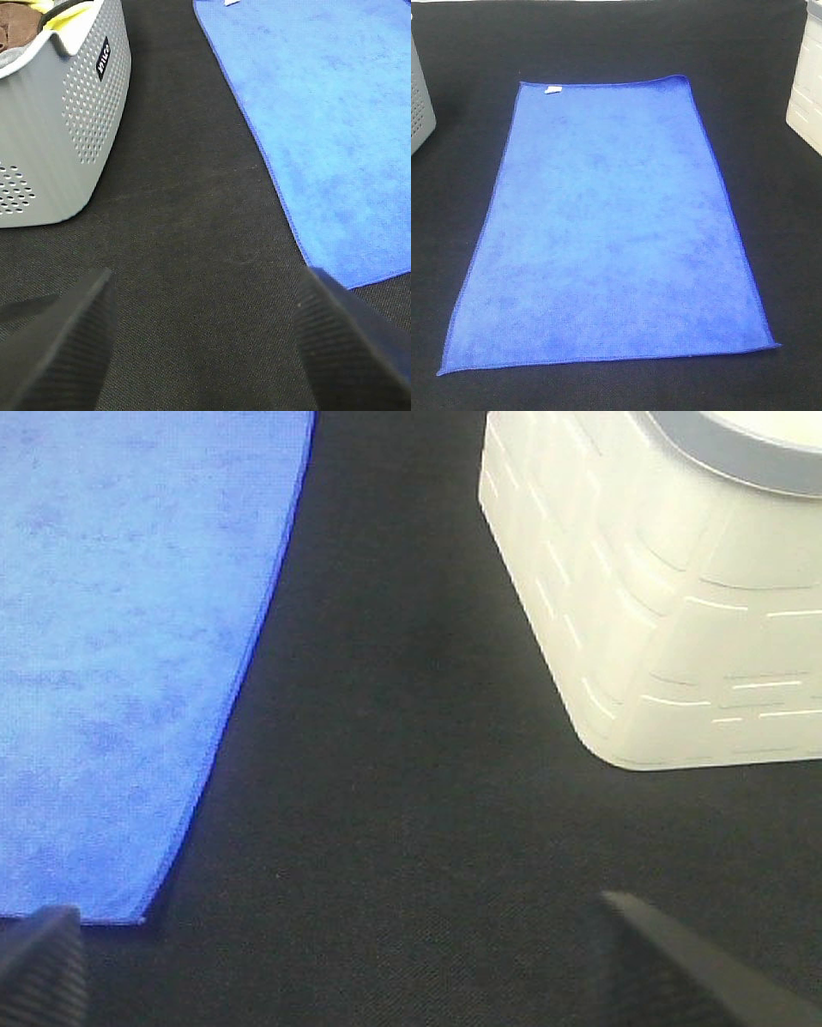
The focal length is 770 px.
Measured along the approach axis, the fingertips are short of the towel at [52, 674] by 32.6 cm.
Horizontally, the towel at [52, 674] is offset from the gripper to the left.
